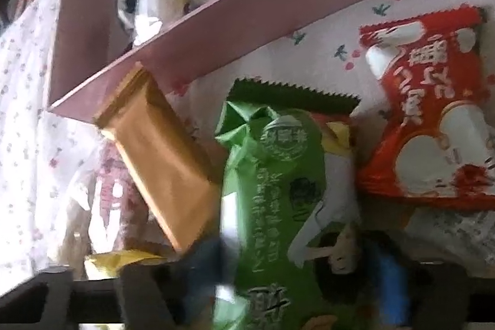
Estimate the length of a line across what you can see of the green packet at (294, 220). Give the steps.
Real span ≈ 4.0 cm
Endpoints: (220, 219), (358, 222)
Span in the image = √((358 - 220)² + (222 - 219)²) = 138 px
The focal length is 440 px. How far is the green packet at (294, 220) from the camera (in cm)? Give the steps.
Distance = focal length · real span / span in the image = 440 · 4.0 / 138 = 12.8 cm
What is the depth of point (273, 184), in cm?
12.4
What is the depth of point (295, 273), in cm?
11.8
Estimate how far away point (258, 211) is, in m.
0.12
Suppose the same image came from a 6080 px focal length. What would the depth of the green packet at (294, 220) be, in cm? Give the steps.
Distance = focal length · real span / span in the image = 6080 · 4.0 / 138 = 176.2 cm
